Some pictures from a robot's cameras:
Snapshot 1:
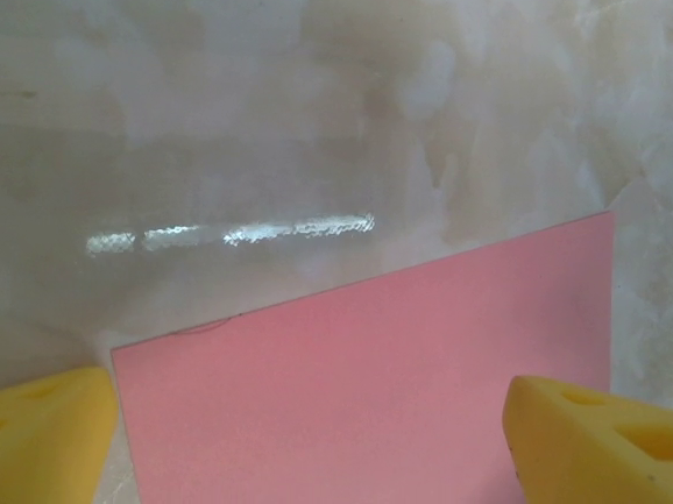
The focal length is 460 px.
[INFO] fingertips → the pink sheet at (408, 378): 5 cm
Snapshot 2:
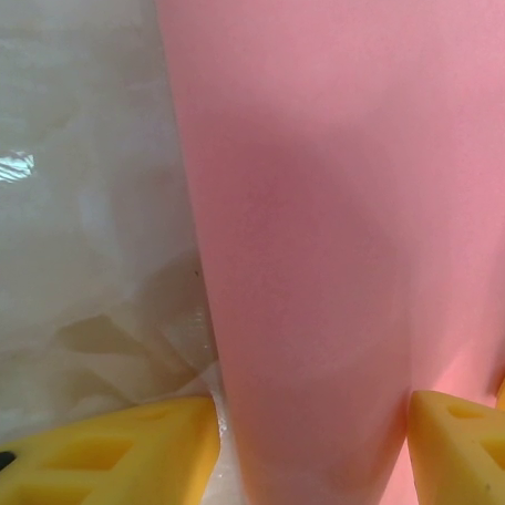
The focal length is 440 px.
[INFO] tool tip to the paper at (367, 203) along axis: 1 cm
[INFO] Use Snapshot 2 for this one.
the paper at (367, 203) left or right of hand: right
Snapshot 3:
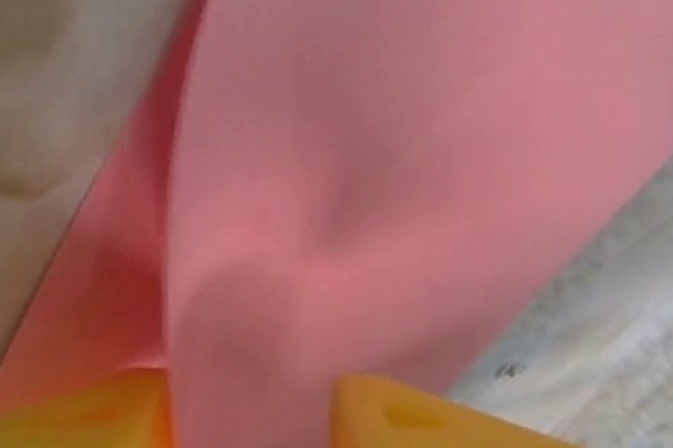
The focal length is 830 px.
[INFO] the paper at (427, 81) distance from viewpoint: 9 cm
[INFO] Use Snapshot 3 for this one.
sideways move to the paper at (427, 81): right 2 cm
